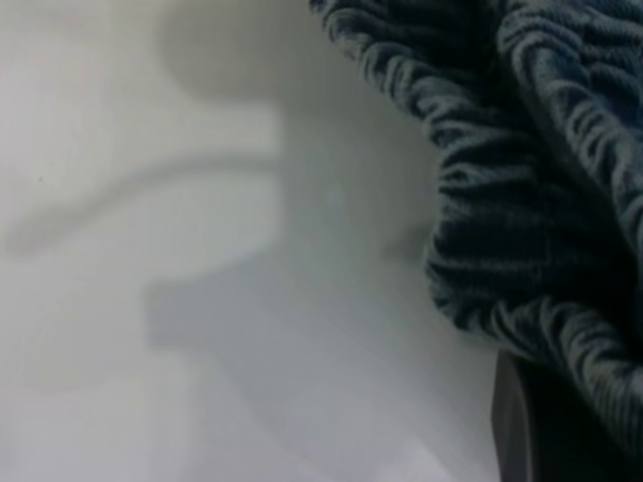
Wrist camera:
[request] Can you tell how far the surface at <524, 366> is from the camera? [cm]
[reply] 11.5 centimeters
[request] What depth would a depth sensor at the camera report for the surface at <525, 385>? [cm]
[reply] 10.7 centimeters
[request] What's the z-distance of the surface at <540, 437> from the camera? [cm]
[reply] 9.2 centimeters
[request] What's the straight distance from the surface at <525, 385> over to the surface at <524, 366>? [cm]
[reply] 0.8 centimeters
